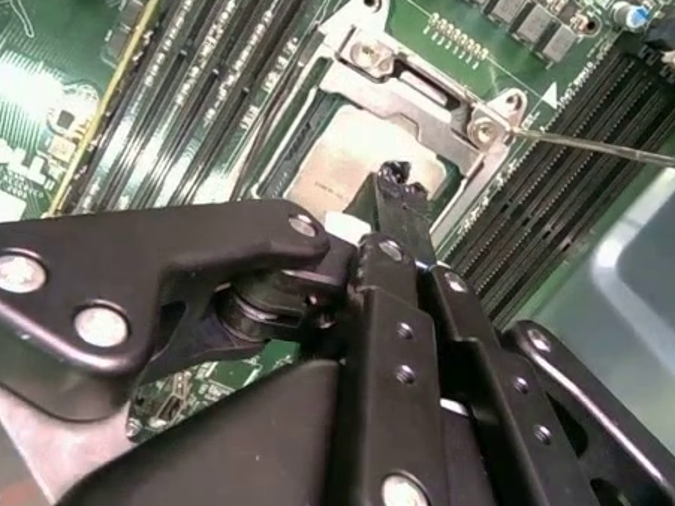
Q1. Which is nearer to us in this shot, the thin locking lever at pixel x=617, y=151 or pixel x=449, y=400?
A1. Pixel x=449, y=400

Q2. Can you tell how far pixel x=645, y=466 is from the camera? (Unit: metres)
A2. Roughly 0.096 metres

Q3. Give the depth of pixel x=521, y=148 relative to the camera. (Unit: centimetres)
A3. Roughly 19.9 centimetres

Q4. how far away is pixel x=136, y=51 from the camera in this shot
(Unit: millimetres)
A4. Roughly 170 millimetres

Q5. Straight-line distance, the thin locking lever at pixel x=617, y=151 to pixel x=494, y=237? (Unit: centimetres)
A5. Roughly 4.9 centimetres

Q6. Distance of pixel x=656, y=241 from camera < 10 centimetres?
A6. No

